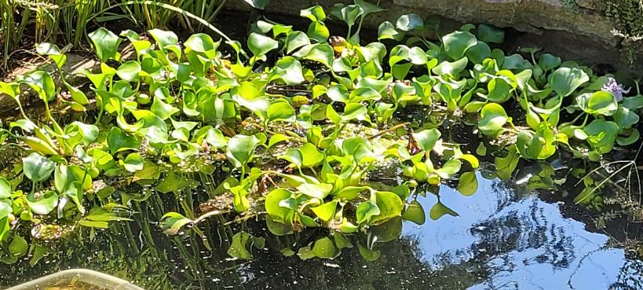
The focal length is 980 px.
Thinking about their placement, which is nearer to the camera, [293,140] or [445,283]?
[445,283]

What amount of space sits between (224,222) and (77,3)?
3.89ft

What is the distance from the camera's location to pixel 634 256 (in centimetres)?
258

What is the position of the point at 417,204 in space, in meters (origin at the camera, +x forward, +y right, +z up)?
(2.81, 0.27, -0.17)

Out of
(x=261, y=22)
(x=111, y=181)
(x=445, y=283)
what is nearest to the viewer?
(x=445, y=283)

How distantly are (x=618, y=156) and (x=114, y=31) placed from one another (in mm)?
1998

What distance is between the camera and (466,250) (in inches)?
102

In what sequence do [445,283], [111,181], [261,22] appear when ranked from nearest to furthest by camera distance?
[445,283], [111,181], [261,22]

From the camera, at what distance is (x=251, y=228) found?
2662 millimetres

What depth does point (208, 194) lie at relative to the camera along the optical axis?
2.84 meters

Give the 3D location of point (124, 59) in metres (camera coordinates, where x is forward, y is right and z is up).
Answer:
(3.69, -0.75, 0.33)

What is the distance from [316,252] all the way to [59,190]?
75cm

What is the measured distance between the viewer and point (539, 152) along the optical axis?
9.85ft

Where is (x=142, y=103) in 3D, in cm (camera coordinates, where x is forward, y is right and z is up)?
(322, -59, 14)

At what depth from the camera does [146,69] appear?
129 inches

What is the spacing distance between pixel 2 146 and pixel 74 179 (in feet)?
1.32

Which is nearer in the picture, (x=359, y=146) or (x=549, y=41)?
(x=359, y=146)

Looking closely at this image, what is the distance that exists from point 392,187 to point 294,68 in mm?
671

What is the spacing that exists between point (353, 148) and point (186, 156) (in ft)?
1.70

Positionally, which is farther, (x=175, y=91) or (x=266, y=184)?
(x=175, y=91)

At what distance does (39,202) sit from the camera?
2.64 metres

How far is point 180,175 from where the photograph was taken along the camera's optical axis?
2946 millimetres

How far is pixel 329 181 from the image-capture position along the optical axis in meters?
2.69
